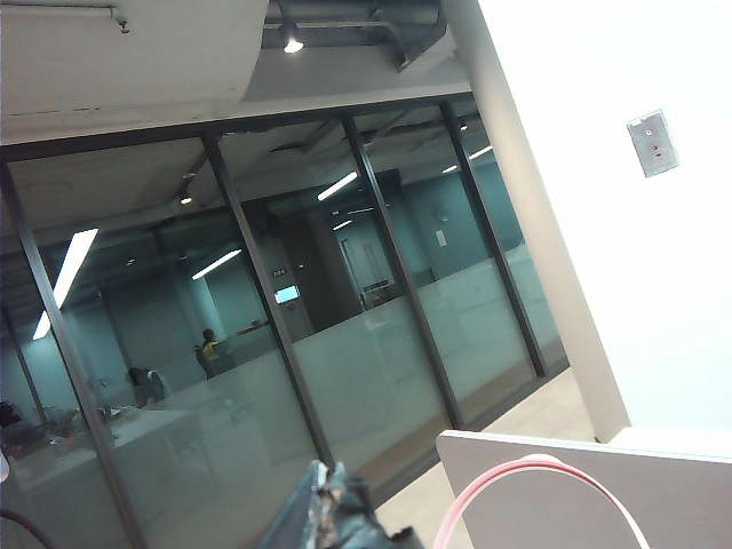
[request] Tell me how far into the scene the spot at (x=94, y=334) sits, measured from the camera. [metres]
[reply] 2.891 metres
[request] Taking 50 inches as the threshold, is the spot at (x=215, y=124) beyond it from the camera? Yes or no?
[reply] Yes
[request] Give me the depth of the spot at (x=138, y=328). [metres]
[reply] 3.024 metres
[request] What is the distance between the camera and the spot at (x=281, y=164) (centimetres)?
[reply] 363.6 centimetres
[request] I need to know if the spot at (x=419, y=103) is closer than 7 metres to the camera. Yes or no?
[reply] Yes
